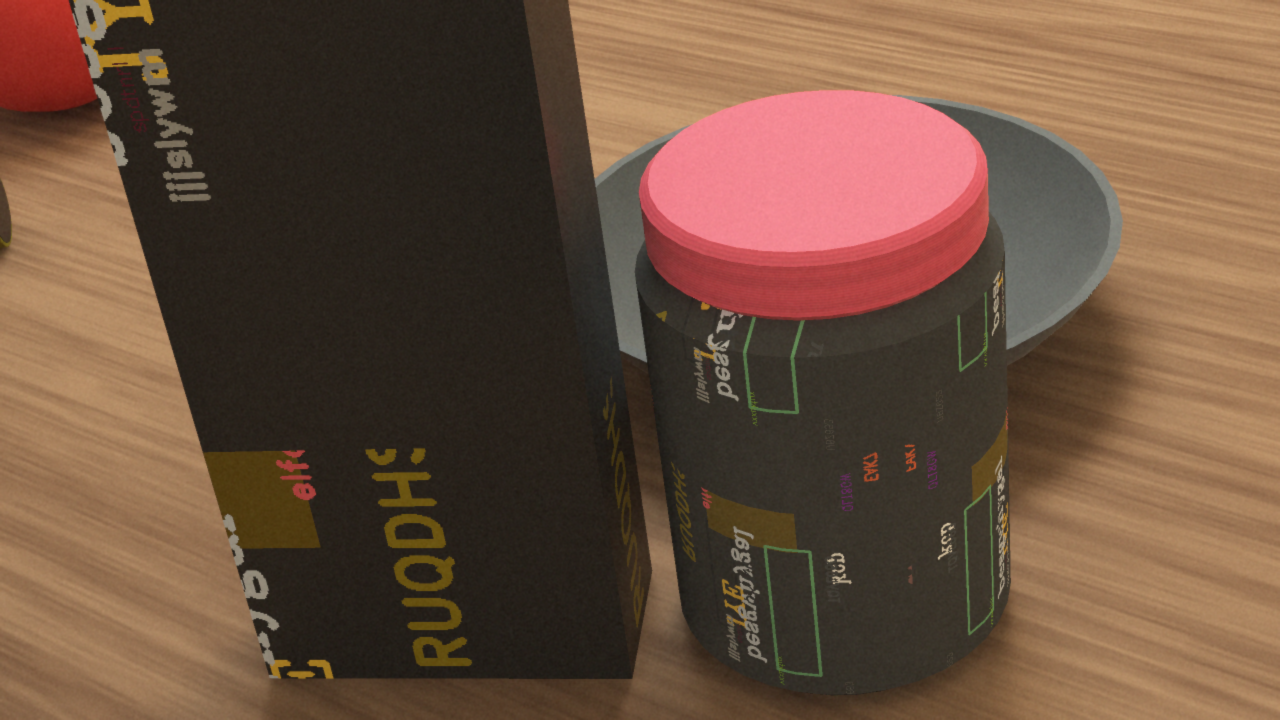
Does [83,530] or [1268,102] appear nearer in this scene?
[83,530]

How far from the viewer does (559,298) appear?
0.387m

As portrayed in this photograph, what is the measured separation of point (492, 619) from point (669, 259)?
99 mm

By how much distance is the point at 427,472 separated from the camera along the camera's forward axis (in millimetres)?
415

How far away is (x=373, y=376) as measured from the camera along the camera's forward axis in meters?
0.403

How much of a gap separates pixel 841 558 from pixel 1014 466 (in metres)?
0.102

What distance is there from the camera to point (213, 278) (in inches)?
15.52

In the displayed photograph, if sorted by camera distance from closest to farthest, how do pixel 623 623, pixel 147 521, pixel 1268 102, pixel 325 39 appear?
1. pixel 325 39
2. pixel 623 623
3. pixel 147 521
4. pixel 1268 102

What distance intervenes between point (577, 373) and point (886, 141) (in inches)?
3.00

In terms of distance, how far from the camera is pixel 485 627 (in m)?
0.438

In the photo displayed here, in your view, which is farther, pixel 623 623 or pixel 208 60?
pixel 623 623

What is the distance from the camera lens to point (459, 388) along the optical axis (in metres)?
0.402

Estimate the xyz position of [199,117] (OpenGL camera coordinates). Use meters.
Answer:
(-0.082, 0.045, -0.374)

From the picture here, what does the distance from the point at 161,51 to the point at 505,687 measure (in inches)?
6.34

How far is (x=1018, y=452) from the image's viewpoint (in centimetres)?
49.3

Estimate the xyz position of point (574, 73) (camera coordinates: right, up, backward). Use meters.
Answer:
(-0.013, 0.056, -0.395)

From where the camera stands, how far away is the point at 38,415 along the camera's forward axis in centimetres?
55.8
